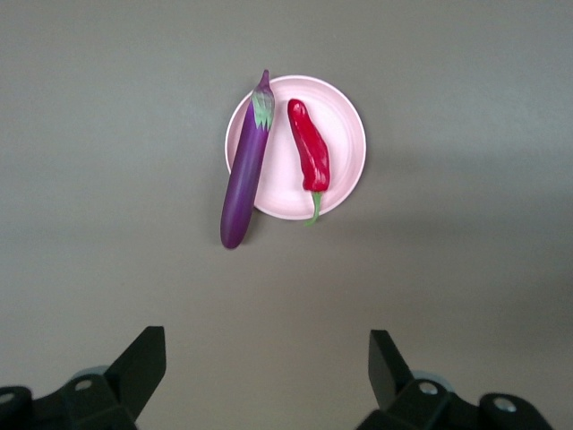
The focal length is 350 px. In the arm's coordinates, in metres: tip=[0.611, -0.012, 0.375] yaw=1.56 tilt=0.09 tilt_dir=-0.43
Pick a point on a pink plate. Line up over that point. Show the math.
Pink plate: pixel (346, 135)
Where the gripper would land: (291, 219)
Error right in the image ≈ 0.082 m
Error up in the image ≈ 0.119 m
Image right, in the arm's axes = (cos(yaw), sin(yaw)) = (cos(1.56), sin(1.56)) = (0.011, 1.000)
Image up, in the arm's axes = (-sin(yaw), cos(yaw)) = (-1.000, 0.011)
Move = error right × image right + error up × image up = 0.082 × (0.011, 1.000) + 0.119 × (-1.000, 0.011) = (-0.118, 0.083) m
New position = tip + move = (0.611, -0.012) + (-0.118, 0.083) = (0.493, 0.071) m
Distance to move = √((-0.118)² + 0.083²) = 0.144 m
Lined up already (within 0.02 m)? 0.144 ≥ 0.02, so no
